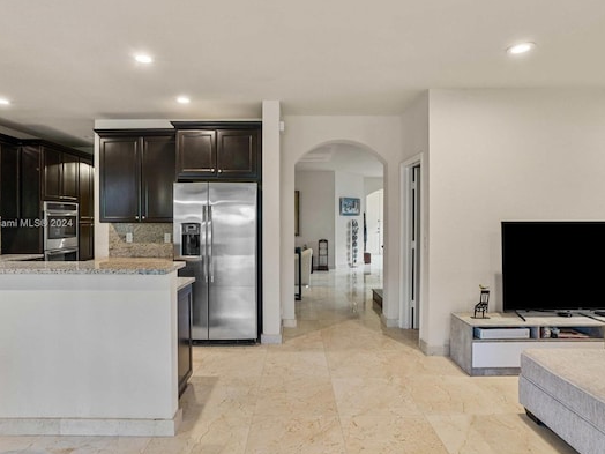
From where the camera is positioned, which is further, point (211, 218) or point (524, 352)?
point (211, 218)

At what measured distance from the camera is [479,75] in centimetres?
349

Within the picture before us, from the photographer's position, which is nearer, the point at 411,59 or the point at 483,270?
the point at 411,59

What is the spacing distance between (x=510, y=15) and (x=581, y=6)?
378mm

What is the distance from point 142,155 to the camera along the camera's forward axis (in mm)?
4623

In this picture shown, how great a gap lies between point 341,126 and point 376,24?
232cm

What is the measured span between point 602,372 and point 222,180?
3.60m

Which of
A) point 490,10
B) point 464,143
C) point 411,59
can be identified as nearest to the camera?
point 490,10

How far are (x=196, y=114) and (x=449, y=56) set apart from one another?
2.99 m

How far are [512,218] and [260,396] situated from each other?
2887mm

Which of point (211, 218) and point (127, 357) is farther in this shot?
point (211, 218)

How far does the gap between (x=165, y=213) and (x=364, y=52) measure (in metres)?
2.93

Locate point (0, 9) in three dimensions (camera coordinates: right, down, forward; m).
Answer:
(-1.83, -1.31, 2.33)

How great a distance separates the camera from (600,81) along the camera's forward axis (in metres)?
3.67

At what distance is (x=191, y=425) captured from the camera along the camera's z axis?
2.60 metres

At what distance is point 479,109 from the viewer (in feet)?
12.7

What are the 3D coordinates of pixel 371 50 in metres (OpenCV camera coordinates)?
(0.51, -1.32, 2.95)

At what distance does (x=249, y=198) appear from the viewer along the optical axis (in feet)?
13.7

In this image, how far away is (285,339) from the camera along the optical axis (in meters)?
4.49

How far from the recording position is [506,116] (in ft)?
12.7

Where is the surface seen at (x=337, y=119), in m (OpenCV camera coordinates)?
(0.43, -1.33, 4.86)

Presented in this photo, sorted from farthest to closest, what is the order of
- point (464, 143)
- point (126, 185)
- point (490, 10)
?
1. point (126, 185)
2. point (464, 143)
3. point (490, 10)

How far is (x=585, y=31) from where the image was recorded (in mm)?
2695
